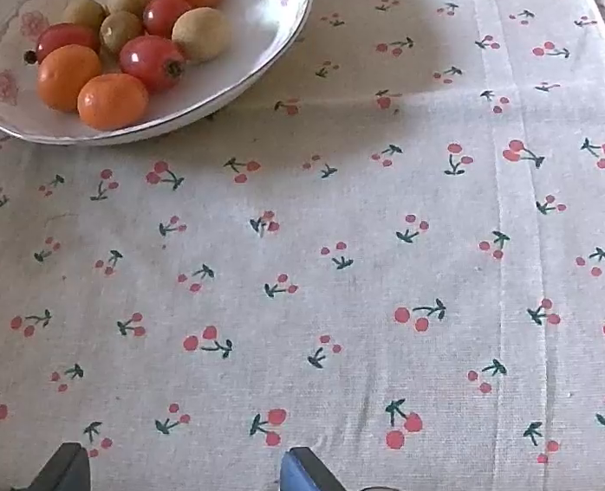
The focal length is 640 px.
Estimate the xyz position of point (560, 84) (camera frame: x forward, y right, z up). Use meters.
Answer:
(0.290, 0.127, 0.079)

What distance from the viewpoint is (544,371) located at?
0.718 ft

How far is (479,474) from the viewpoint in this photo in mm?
202

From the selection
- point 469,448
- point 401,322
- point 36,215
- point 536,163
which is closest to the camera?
point 469,448

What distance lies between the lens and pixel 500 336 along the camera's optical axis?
229mm

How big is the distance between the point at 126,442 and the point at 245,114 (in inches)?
6.43

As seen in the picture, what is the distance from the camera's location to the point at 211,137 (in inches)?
11.83

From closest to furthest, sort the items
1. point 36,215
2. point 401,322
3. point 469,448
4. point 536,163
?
point 469,448, point 401,322, point 536,163, point 36,215

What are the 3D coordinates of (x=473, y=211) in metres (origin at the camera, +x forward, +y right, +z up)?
(0.260, 0.071, 0.015)

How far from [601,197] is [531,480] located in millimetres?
123

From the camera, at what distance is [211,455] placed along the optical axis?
217 mm

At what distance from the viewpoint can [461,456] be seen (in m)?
0.206

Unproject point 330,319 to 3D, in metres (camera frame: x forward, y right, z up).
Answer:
(0.243, 0.011, -0.027)

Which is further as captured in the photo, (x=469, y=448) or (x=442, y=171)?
(x=442, y=171)

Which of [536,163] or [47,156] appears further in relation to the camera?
[47,156]

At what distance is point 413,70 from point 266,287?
0.138 meters

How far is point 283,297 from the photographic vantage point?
25.0cm

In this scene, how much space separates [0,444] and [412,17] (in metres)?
0.293

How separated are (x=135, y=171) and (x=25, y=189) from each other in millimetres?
60

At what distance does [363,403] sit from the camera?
0.728 feet

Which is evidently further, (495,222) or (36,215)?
(36,215)

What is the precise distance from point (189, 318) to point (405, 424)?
0.094 metres

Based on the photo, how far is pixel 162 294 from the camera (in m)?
0.258
